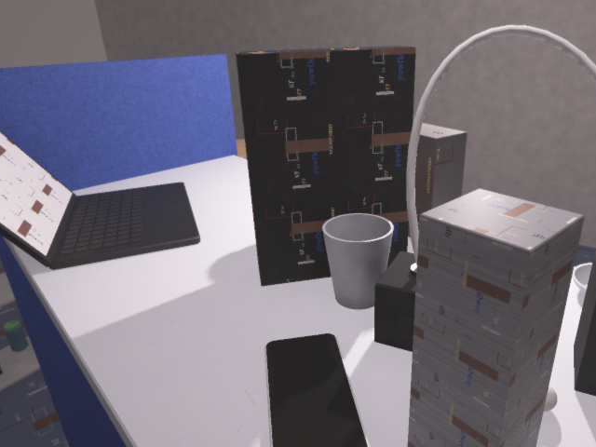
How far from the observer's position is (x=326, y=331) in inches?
19.14

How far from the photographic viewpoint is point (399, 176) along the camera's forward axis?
550 mm

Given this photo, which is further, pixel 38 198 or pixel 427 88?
pixel 38 198

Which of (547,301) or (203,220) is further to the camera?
(203,220)

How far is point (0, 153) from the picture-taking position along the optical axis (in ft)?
2.566

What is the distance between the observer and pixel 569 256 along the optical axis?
25.3 centimetres

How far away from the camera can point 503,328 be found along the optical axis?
0.241 meters

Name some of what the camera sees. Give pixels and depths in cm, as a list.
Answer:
- cup (357, 257): 48.2 cm
- laptop (55, 210): 79.3 cm
- box (324, 148): 52.3 cm

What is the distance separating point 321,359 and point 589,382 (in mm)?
238

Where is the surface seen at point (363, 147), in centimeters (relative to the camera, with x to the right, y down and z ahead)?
(7.8, -9.0, 52.9)

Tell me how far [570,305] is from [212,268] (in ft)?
1.494

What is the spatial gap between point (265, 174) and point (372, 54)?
18.0 cm

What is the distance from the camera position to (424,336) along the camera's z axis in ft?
0.965

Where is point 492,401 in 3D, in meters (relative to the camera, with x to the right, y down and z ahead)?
(0.117, 0.108, 0.263)

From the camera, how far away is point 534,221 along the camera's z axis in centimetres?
24.7

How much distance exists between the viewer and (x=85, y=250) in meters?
0.686

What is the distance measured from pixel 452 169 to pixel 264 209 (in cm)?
27.7
